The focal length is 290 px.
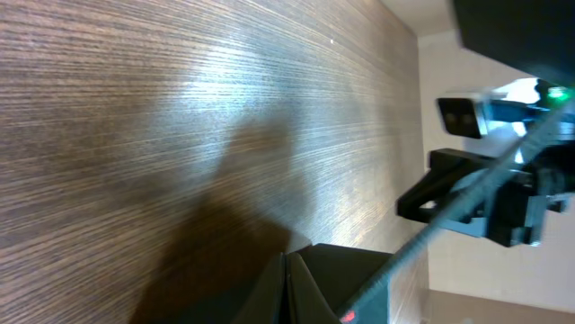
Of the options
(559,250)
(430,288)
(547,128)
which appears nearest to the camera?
(547,128)

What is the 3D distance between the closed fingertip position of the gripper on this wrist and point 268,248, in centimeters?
15.8

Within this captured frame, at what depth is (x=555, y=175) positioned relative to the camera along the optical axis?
26.4 cm

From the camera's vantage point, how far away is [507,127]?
0.242 metres

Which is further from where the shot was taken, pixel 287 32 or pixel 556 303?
pixel 556 303

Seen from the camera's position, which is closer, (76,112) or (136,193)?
(76,112)

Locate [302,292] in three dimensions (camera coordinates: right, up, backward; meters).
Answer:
(0.003, -0.031, -0.070)

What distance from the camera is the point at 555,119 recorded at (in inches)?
9.87

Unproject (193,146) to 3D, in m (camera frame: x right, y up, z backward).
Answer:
(-0.060, 0.011, -0.186)

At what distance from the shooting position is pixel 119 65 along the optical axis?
0.489 feet

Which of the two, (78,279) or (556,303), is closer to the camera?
(78,279)

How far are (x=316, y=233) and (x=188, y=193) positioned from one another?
0.173 meters

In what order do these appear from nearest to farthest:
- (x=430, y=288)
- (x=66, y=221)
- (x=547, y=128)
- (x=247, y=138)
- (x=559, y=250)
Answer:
(x=66, y=221), (x=247, y=138), (x=547, y=128), (x=559, y=250), (x=430, y=288)

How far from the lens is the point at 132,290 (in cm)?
15.2

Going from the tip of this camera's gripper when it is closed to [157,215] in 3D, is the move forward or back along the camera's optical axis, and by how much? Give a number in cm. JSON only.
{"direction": "forward", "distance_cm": 7.0}

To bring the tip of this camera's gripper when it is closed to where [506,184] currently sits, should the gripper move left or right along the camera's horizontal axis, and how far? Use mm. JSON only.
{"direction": "right", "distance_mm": 185}

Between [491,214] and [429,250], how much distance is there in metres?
0.721

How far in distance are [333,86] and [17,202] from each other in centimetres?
31.2

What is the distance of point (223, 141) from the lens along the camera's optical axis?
8.13 inches

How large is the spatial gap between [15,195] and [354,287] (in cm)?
18.5

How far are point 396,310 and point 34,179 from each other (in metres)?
0.636

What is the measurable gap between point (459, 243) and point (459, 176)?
28.64 inches

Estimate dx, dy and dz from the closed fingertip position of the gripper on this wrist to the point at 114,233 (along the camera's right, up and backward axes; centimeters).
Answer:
(-8.6, -0.2, -5.0)

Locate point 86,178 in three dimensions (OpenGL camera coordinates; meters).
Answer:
(-0.094, -0.007, -0.135)

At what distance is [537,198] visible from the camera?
0.227 meters

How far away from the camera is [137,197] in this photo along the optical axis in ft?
0.509

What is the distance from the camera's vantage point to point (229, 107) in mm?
212
